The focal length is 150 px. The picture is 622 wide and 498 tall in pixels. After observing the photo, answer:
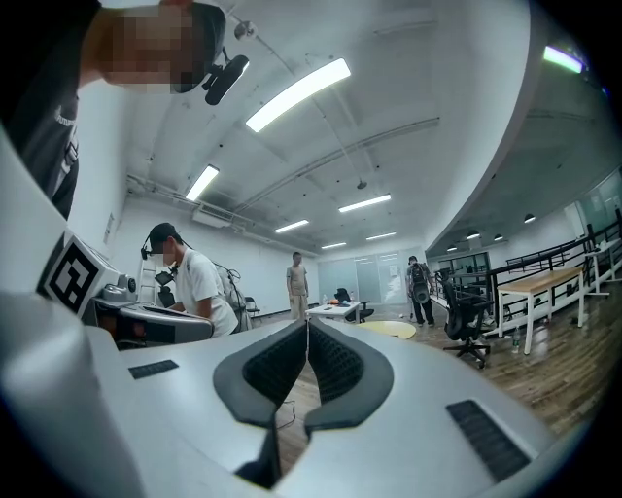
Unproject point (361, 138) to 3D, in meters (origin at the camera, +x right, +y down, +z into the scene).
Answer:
(0.919, -1.922, 2.183)

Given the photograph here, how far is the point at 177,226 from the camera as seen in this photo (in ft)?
10.563

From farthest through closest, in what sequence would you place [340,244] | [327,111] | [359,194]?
1. [340,244]
2. [359,194]
3. [327,111]

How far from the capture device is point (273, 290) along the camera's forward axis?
5.616 meters

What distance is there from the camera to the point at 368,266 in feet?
20.854

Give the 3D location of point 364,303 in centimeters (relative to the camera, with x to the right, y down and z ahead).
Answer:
(135.3, 137.8, 331.4)

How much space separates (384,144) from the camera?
7.949 ft

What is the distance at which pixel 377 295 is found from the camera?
6.021 meters

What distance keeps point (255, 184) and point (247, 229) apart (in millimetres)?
1975

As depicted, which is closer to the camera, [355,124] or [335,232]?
[355,124]

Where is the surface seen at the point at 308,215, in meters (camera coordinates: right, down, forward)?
(-0.021, -1.215, 5.555)

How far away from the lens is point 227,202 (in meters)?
3.844

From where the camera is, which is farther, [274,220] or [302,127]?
[274,220]

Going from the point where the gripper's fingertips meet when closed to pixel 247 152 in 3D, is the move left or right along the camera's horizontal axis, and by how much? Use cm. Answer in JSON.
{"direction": "left", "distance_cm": 114.4}

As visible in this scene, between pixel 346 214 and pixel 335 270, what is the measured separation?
273.6 centimetres

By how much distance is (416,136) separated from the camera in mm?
2098

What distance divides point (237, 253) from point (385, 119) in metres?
5.199

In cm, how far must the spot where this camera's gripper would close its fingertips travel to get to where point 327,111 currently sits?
265.4

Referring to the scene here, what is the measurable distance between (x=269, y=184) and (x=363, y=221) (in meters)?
4.572

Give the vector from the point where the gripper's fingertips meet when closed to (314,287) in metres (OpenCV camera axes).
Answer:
(0.259, 1.876, 6.788)

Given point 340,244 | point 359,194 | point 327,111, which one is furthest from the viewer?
point 340,244

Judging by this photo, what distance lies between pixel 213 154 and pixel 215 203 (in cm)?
192.7

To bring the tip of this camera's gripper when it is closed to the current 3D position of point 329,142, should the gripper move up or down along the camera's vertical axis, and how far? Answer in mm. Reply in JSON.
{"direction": "up", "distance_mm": 1923}

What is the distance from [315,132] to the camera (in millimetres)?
2106

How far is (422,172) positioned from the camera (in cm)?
307.6

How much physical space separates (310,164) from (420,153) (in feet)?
8.219

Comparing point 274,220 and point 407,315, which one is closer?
point 407,315
